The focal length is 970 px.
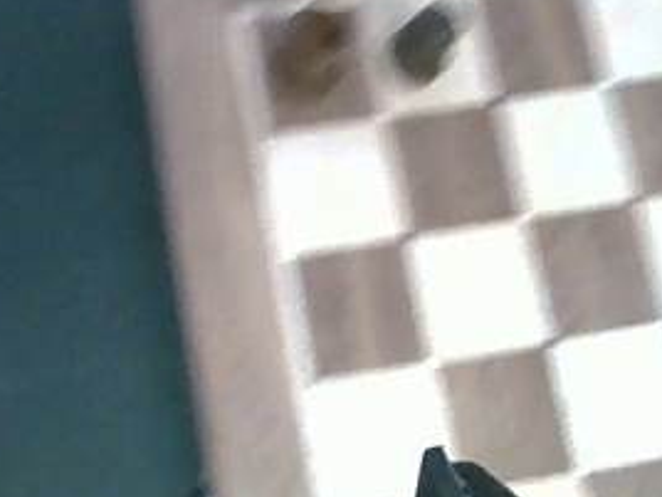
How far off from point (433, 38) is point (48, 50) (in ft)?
0.35

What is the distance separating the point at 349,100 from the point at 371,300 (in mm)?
50

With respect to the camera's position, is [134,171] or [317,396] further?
[134,171]

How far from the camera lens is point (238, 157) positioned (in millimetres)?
239

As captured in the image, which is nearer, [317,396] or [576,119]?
[317,396]

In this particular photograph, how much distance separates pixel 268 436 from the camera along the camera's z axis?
23.1 centimetres

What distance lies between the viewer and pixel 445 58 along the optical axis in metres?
0.24

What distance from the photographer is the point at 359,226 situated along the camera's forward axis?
0.791 ft

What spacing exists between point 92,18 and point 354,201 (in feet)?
0.30

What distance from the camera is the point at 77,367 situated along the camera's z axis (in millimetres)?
247

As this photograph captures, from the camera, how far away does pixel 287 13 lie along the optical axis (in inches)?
9.68

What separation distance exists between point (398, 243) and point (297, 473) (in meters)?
0.06

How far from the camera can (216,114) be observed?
23.9cm

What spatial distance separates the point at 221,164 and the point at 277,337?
0.145 feet

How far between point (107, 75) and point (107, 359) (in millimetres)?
77

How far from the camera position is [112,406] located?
0.813 ft

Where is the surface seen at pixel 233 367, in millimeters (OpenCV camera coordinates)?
(-23, 28, 231)

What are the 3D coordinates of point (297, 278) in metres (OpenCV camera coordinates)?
(-0.009, 0.007, 0.237)

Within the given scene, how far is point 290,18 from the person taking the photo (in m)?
0.25

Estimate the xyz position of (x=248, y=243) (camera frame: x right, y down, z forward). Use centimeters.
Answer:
(-2.0, -0.1, 23.6)
